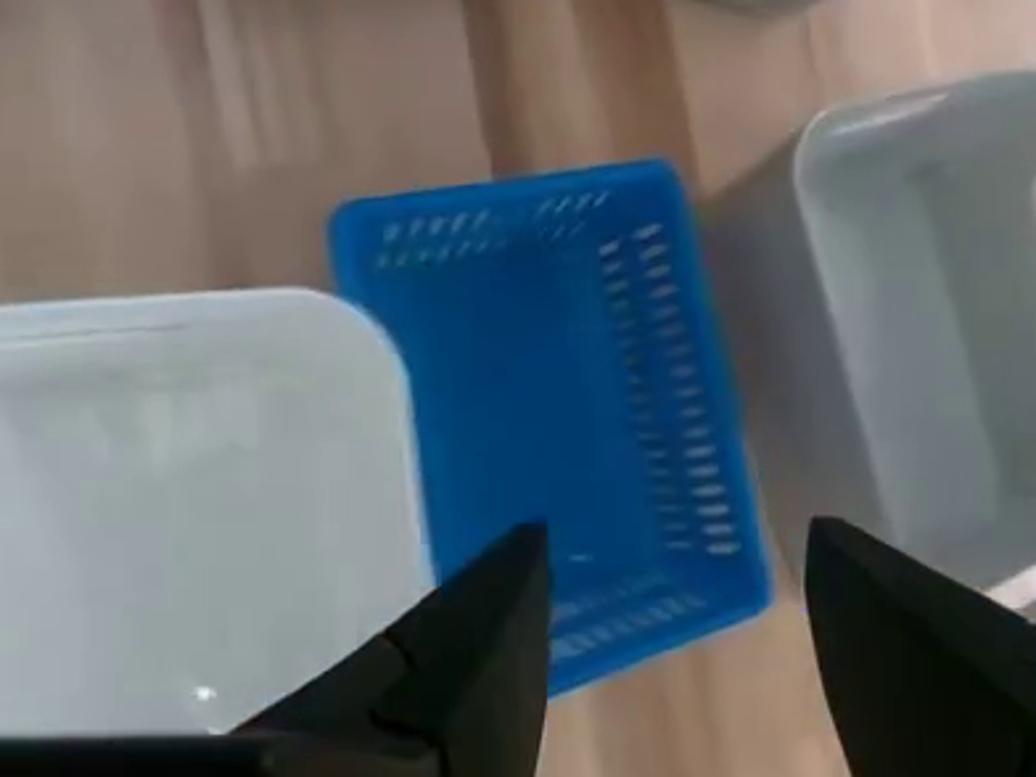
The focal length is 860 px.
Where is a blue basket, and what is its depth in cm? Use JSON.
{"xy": [527, 278], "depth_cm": 32.3}
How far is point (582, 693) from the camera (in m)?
0.323
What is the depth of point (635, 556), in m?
0.331
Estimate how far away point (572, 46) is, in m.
0.340
